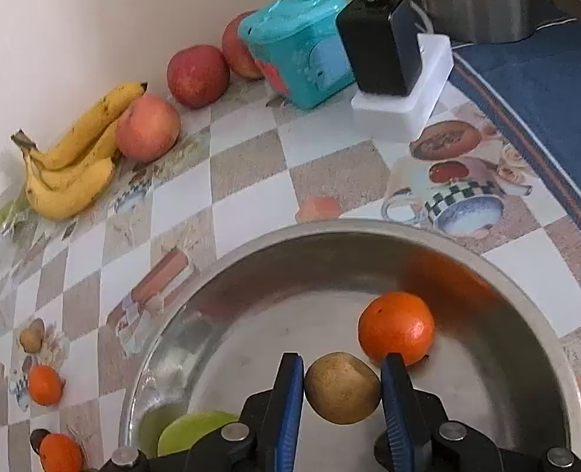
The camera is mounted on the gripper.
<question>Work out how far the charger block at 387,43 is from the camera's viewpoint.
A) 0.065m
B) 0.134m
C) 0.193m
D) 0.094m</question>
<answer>C</answer>
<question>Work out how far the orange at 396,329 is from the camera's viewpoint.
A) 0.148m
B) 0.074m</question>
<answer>A</answer>
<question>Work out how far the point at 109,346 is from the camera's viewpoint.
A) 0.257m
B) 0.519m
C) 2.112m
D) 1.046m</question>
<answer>A</answer>
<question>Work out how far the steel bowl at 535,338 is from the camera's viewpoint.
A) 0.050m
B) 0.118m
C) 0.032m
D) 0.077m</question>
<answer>B</answer>
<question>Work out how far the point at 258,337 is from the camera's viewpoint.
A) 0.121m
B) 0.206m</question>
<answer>B</answer>
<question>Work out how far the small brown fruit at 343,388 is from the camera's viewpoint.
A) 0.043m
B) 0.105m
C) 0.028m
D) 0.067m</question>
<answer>B</answer>
